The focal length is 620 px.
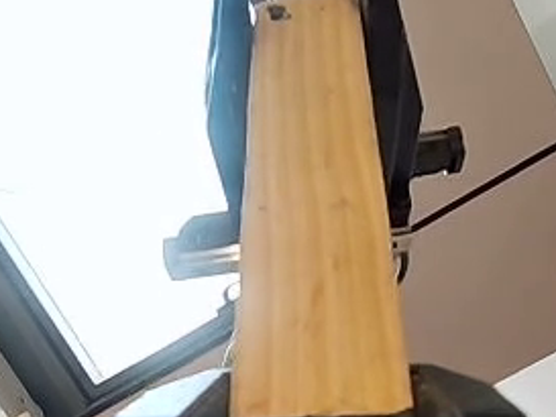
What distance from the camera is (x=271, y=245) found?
0.11m

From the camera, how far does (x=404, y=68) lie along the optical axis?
16.9 cm

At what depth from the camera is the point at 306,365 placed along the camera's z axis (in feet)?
0.29

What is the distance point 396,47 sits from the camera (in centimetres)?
16.6

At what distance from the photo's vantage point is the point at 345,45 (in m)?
0.15

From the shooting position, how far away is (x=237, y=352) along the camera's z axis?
0.307 ft

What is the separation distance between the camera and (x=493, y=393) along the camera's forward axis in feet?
0.26

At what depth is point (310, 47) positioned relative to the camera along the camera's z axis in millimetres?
154

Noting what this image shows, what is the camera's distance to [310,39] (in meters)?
0.16
